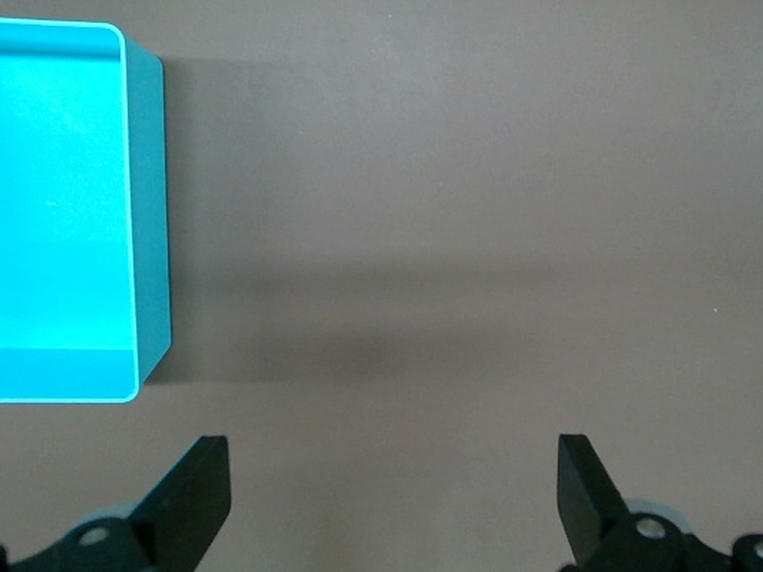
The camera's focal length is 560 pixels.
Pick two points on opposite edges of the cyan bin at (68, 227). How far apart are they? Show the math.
Physical size ≈ 31.6 cm
Edges: (68, 22), (68, 402)
Size in the image = 402 - 22 = 380 px
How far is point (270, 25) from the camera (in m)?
0.530
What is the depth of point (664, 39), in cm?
56.3
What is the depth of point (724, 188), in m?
0.597
